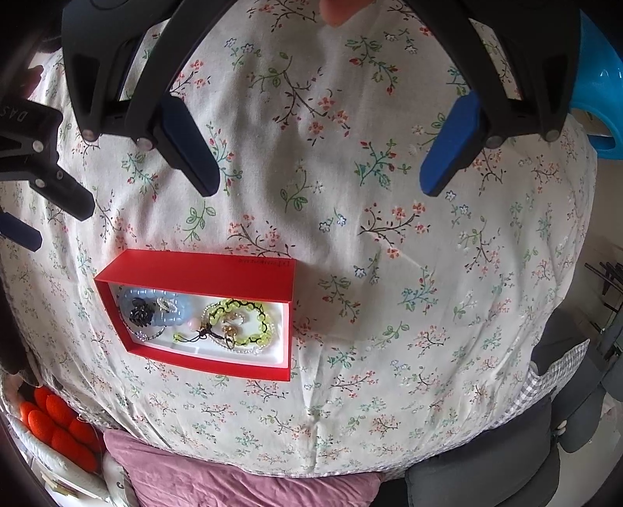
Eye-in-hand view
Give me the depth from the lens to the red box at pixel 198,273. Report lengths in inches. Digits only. 6.3
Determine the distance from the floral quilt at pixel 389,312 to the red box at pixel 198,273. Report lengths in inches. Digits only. 6.8
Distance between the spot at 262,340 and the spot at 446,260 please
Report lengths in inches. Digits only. 7.0
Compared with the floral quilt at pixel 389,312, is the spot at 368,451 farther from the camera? Yes
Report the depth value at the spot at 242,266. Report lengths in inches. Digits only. 7.0
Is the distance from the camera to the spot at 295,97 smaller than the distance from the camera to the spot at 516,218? Yes
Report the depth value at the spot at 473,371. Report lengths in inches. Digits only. 12.8
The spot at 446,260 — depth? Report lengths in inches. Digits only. 7.9
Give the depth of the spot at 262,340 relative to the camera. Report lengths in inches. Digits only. 7.3
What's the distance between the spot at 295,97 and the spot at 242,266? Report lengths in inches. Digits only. 5.2
